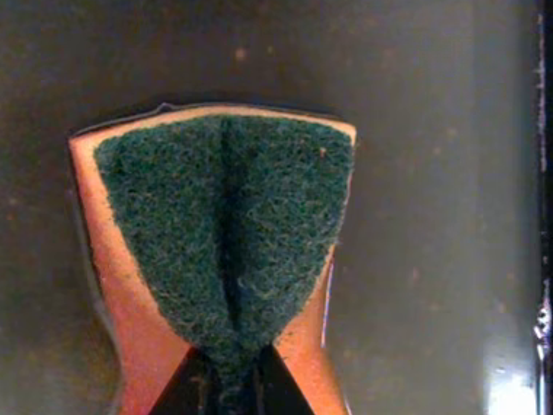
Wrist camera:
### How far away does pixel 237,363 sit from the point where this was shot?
Around 8.5 cm

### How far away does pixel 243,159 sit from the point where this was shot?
Around 8.6 cm

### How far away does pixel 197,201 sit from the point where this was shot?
Around 8.5 cm

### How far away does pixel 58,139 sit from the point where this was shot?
Around 10.2 cm

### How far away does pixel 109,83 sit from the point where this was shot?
Around 10.2 cm

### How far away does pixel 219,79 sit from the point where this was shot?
Around 10.7 cm

